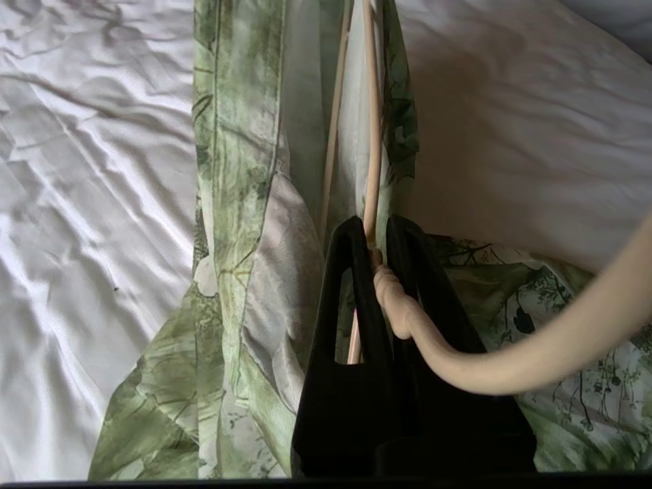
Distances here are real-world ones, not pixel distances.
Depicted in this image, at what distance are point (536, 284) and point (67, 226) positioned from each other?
406mm

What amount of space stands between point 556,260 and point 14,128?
0.530 meters

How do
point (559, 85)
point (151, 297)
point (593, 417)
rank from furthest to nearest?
point (559, 85) → point (151, 297) → point (593, 417)

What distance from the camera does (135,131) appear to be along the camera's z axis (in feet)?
1.462

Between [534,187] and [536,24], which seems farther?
[536,24]

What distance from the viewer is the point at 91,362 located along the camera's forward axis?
33.8cm

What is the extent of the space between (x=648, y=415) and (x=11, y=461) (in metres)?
0.469

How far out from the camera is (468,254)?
352 mm

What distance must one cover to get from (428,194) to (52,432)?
0.355 meters

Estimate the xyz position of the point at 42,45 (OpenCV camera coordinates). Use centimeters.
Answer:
(-32.6, -22.9, 51.1)

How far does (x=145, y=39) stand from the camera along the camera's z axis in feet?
1.673

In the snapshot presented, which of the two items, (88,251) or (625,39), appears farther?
(625,39)

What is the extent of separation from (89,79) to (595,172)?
0.528 m

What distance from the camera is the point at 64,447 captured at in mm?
312

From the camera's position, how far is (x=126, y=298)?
1.197 feet

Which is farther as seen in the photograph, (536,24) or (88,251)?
(536,24)

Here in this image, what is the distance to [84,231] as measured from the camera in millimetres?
397

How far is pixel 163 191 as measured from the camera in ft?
1.347

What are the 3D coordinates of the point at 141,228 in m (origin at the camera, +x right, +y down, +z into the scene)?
(-0.165, -0.014, 0.396)

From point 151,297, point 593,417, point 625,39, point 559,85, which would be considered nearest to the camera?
point 593,417

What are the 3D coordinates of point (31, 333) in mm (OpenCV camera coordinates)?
(-236, 71, 352)

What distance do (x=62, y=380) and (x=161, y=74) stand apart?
326 mm

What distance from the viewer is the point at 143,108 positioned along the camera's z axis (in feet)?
1.516
